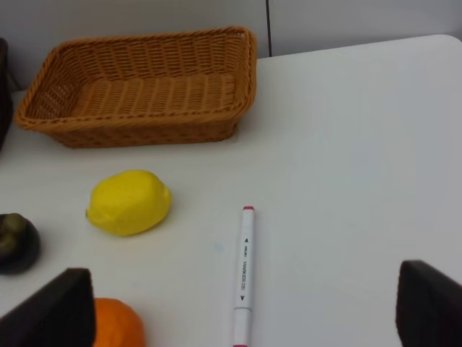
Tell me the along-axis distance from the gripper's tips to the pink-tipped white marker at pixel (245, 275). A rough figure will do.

Around 25 centimetres forward.

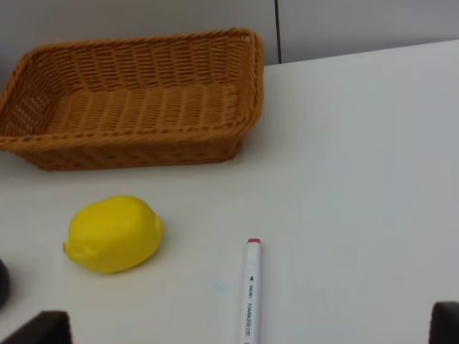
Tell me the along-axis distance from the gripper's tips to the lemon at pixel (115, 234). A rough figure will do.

Around 29 centimetres forward.

